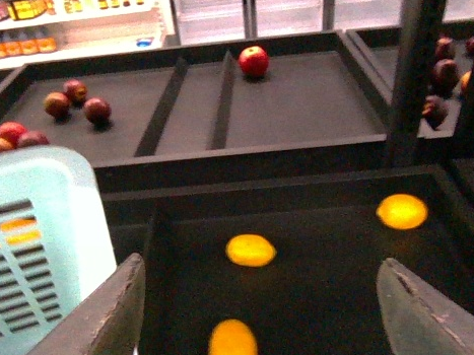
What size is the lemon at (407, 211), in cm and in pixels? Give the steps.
Actual size ≈ 9.0 cm
Edge pixels: (377, 211), (427, 211)
Apparent size = 427 - 377 = 50 px
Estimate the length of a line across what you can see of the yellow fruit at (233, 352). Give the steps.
Actual size ≈ 6.9 cm
Edge pixels: (208, 352), (257, 352)
Apparent size = 257 - 208 = 49 px
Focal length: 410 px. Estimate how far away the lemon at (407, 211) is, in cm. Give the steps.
Distance from the camera = focal length * actual size / apparent size = 410 * 9.0 / 50 = 73.8 cm
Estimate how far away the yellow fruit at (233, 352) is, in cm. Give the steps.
Distance from the camera = focal length * actual size / apparent size = 410 * 6.9 / 49 = 57.7 cm
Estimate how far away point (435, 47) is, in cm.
70.0
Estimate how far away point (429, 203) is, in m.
0.793
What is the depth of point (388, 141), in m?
0.823
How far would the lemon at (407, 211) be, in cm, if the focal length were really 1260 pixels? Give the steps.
Distance from the camera = focal length * actual size / apparent size = 1260 * 9.0 / 50 = 226.8 cm
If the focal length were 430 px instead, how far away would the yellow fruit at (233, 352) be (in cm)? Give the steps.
Distance from the camera = focal length * actual size / apparent size = 430 * 6.9 / 49 = 60.6 cm
